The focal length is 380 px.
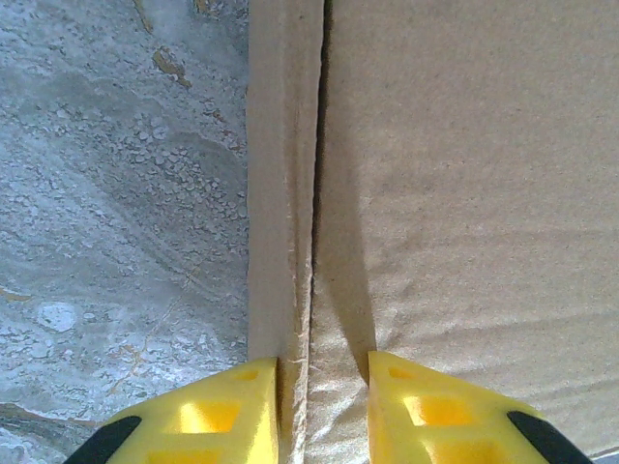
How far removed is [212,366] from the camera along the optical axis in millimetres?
136

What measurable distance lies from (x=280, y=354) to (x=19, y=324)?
0.082 m

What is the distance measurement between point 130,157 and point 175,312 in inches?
2.05

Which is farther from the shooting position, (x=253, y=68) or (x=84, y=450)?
(x=253, y=68)

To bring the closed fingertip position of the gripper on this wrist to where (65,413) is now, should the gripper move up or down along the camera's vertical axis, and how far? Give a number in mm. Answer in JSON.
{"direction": "down", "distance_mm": 26}

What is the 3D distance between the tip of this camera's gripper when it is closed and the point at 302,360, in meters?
0.006

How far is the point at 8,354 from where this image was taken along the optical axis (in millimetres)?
115

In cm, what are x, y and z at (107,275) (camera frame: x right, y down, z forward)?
(-6.4, 1.3, 11.6)

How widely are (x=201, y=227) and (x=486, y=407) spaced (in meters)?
0.091

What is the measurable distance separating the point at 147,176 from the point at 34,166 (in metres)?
0.029

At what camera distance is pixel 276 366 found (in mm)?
88

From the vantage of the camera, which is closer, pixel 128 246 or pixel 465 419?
pixel 465 419

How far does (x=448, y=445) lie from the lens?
2.25 inches

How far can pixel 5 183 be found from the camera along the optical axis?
0.101 meters

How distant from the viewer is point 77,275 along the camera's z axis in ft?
0.373

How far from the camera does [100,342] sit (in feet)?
0.400

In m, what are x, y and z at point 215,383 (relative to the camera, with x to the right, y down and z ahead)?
(-0.020, 0.030, 0.075)

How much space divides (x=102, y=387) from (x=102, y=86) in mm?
96

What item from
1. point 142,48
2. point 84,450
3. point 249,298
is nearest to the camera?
point 84,450

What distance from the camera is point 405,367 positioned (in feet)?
0.262

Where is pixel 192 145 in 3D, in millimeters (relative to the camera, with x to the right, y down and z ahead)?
(-36, -26, 111)

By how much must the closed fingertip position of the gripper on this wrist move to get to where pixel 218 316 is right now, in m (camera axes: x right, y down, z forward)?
(-0.034, -0.006, 0.038)

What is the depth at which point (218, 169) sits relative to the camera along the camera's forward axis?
0.379ft

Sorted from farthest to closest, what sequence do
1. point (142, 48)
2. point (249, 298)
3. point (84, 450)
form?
point (249, 298) > point (142, 48) > point (84, 450)

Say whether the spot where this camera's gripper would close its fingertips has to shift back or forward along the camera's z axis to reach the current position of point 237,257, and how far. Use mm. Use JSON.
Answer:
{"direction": "forward", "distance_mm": 33}
